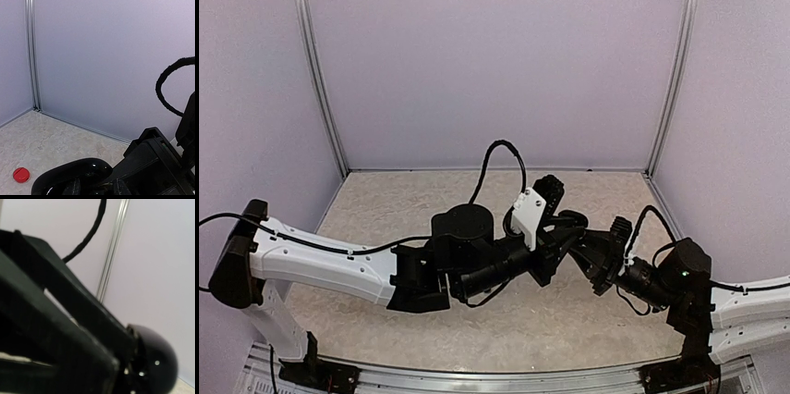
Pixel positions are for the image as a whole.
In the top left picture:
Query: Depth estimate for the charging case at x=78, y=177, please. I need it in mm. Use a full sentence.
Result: Along the camera's viewing axis, the charging case at x=78, y=177 is 92 mm out.
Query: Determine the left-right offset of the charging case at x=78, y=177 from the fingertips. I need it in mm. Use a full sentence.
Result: The off-center distance of the charging case at x=78, y=177 from the gripper centerline is 10 mm to the left.
